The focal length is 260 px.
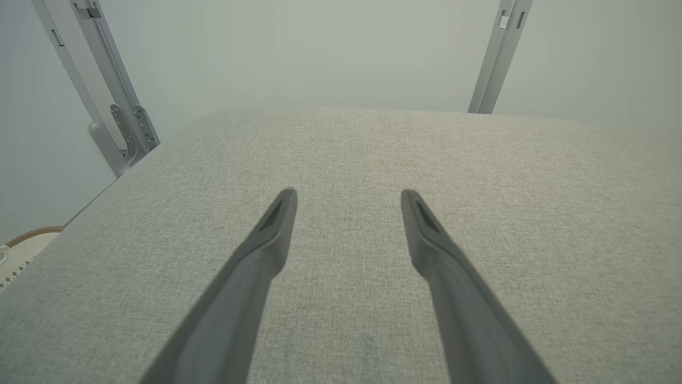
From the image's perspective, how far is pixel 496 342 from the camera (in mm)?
52

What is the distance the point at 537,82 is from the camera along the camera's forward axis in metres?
0.68

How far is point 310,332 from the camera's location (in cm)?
16.0

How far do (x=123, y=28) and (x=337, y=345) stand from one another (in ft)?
3.00

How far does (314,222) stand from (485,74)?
2.235 feet

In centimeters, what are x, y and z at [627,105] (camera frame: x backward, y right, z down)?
(-69.1, 80.6, -21.2)

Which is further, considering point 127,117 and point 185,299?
point 127,117

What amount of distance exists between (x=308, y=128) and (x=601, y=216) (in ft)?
1.10

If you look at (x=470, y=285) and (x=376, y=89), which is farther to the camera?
(x=376, y=89)

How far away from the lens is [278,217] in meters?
0.09

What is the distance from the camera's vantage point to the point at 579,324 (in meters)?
0.16

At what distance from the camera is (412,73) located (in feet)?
2.24

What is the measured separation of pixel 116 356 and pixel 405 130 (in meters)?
0.36

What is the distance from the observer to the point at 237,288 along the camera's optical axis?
0.07 meters

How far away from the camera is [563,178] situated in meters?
0.27

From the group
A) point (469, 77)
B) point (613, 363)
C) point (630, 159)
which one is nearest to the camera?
point (613, 363)

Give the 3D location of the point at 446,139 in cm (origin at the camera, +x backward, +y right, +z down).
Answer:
(-34.0, 13.7, -5.5)

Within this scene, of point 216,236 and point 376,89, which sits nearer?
point 216,236

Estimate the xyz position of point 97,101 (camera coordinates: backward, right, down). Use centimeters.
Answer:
(-68.3, -67.7, -21.8)

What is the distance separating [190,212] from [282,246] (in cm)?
19.4

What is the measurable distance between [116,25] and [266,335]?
2.940ft

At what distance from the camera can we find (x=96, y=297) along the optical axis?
0.574ft

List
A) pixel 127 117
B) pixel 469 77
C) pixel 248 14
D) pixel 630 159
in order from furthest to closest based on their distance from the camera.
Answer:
pixel 127 117 → pixel 469 77 → pixel 248 14 → pixel 630 159
